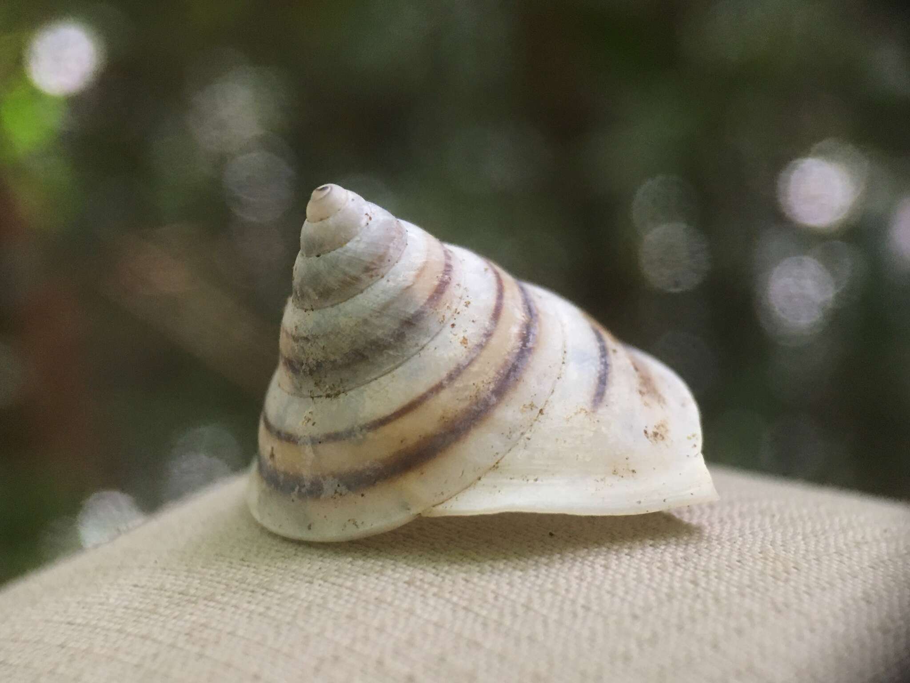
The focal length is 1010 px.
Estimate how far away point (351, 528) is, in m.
0.048
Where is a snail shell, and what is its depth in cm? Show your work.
Pixel: (451, 392)
Edge pixels: (280, 349), (699, 451)
Apparent size = sqrt((699 - 280)^2 + (451 - 349)^2) = 431 px
True size: about 2.1 cm
Distance = focal length * true size / apparent size = 1010 * 2.1 / 431 = 4.9 cm
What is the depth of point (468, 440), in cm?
4.8
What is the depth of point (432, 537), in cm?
5.0
